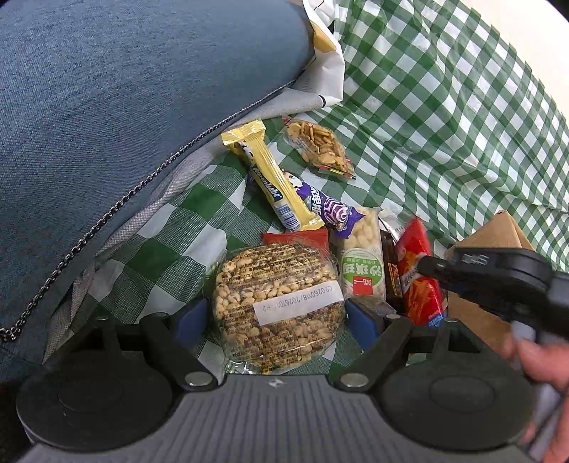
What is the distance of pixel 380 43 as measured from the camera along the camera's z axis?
14.66 inches

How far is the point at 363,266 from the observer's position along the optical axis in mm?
217

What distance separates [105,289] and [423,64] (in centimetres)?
56.6

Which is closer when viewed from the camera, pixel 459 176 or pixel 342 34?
pixel 342 34

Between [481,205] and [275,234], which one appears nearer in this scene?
[275,234]

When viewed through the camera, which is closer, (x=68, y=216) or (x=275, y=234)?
(x=68, y=216)

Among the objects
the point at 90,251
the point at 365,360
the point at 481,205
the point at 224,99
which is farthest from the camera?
the point at 481,205

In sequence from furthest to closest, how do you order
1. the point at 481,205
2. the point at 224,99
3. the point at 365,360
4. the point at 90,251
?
the point at 481,205
the point at 224,99
the point at 90,251
the point at 365,360

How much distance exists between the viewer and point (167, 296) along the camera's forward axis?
144 millimetres

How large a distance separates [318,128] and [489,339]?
0.325m

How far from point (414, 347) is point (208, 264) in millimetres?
127

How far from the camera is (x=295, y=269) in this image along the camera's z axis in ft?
0.453

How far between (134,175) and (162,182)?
0.162 ft

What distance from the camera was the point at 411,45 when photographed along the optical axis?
0.348 m

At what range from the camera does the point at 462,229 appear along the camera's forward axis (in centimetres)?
45.2

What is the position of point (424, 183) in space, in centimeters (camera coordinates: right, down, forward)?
(29.2, -10.9, 46.4)

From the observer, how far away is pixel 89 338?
0.072 m

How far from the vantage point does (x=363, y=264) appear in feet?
0.718

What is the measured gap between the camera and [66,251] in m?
0.106

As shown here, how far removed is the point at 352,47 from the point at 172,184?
0.427 meters

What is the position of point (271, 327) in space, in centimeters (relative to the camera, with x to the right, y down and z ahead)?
(-0.3, 4.4, 12.6)

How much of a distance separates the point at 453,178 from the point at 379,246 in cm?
40.2

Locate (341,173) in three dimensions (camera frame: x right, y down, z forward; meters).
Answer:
(0.078, -0.080, 0.315)
